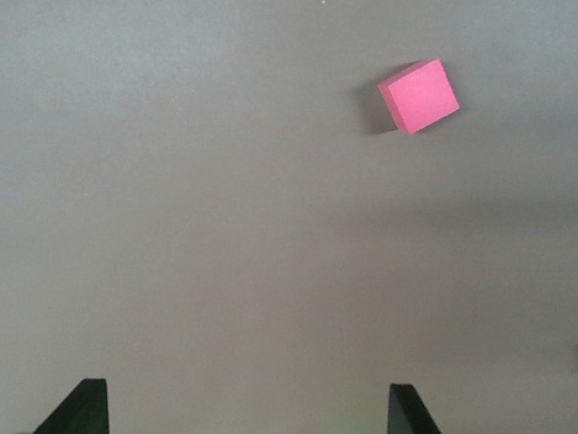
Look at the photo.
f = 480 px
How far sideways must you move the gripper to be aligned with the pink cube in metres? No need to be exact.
right: 0.16 m

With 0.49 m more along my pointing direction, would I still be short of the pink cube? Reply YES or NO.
NO

